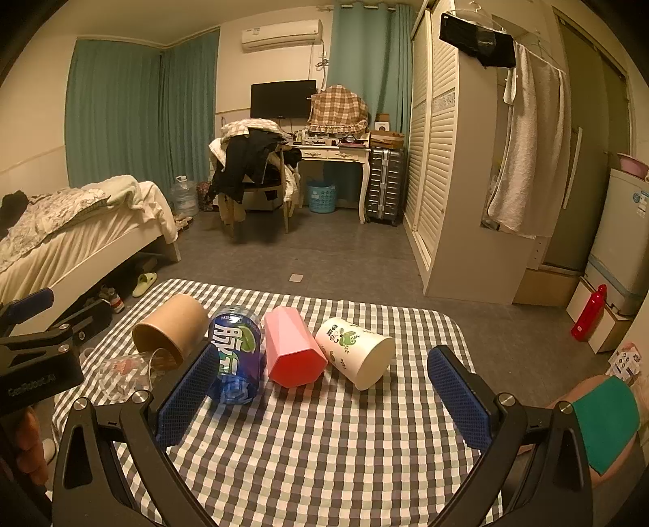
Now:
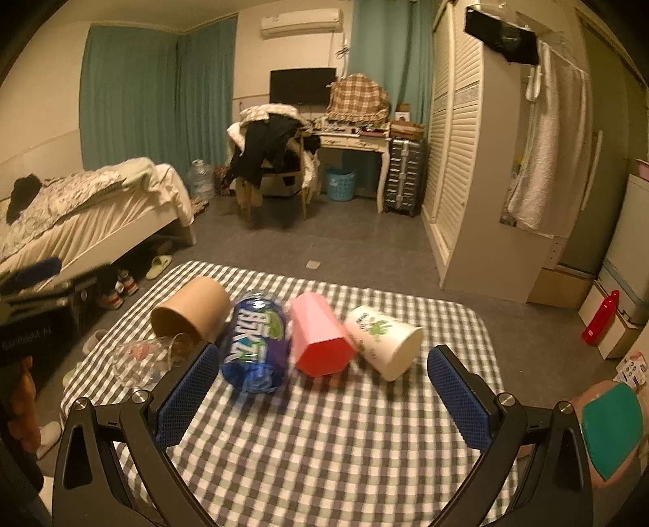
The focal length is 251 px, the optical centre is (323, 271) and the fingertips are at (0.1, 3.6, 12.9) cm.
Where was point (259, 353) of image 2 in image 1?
[231, 366]
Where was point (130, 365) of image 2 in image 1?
[115, 379]
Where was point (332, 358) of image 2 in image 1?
[303, 370]
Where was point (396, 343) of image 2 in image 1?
[364, 354]
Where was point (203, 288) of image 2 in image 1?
[180, 305]
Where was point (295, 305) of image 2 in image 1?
[268, 319]
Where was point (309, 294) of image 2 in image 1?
[282, 309]
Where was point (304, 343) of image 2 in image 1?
[275, 356]
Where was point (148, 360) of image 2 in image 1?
[133, 374]
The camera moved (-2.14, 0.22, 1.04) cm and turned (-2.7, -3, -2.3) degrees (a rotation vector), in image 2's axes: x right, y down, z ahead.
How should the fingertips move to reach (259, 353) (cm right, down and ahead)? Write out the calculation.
Match in image 1: (231, 366)
Lens distortion: too large to triangulate
Depth by eye ≈ 22.3 cm
Right of the camera ≈ -6.2 cm
Down from the camera ≈ 7.8 cm
Offset = (right, down, depth) - fingertips = (-6.2, 7.8, 22.3) - (0.1, 3.6, 12.9) = (-6.3, 4.2, 9.4) cm
Between the fingers? no
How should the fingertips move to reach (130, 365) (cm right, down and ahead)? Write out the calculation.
Match in image 1: (115, 379)
Lens distortion: too large to triangulate
Depth by eye ≈ 19.3 cm
Right of the camera ≈ -20.6 cm
Down from the camera ≈ 9.9 cm
Offset = (right, down, depth) - fingertips = (-20.6, 9.9, 19.3) - (0.1, 3.6, 12.9) = (-20.7, 6.3, 6.4) cm
Between the fingers? no
